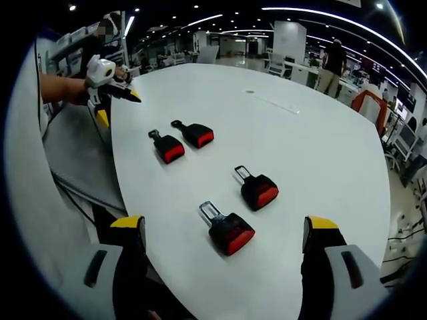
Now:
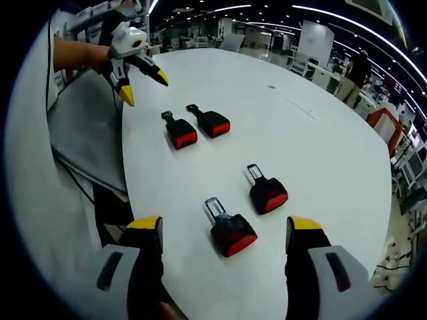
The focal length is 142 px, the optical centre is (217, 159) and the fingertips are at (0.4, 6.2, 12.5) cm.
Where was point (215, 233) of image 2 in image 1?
[213, 234]
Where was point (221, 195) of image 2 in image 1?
[213, 199]
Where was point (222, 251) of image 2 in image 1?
[223, 250]
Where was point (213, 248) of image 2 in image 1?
[213, 248]
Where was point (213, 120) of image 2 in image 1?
[196, 131]
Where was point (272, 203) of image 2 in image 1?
[263, 197]
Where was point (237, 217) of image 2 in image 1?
[231, 216]
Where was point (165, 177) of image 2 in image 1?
[159, 190]
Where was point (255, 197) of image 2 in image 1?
[246, 194]
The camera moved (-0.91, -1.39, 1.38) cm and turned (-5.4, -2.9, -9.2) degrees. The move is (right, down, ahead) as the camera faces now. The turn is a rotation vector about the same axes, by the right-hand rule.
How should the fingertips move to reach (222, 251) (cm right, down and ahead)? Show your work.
Same point in image 1: (223, 250)
Lens distortion: significant, but it mostly cancels in the depth
Corrected for the turn = (223, 250) rotated by (5.4, 2.9, 9.2) degrees = (217, 233)
Parallax in y = 233 − 251 = -18 px
Pixels from centre = 233 − 159 = 74 px
Depth = (focal length × move down − pixels from centre × move ahead) / parallax = (142 × (-1.39) − 74 × 1.38) / (-18) = (-197.38 − 102.12) / (-18) = -299.5 / (-18) = 16.6 cm
Right of the camera ≈ 0.7 cm
Down from the camera ≈ 12.6 cm
From the fingertips = (right, down, depth) − fingertips = (0.7, 12.6, 16.6) − (0.4, 6.2, 12.5) = (0.3, 6.4, 4.1) cm
Would closing now pinch that exact spot? no
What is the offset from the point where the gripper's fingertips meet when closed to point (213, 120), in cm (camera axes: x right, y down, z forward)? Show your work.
Same point in image 1: (196, 131)
Lens distortion: small
Corrected for the turn = (196, 131) rotated by (5.4, 2.9, 9.2) degrees = (209, 115)
Parallax in y = 115 − 120 = -5 px, too small to triangulate
Estimated depth ≈ 30.2 cm
Right of the camera ≈ -0.9 cm
Down from the camera ≈ -8.6 cm
From the fingertips = (right, down, depth) − fingertips = (-0.9, -8.6, 30.2) − (0.4, 6.2, 12.5) = (-1.3, -14.8, 17.7) cm
Would closing now pinch that exact spot? no
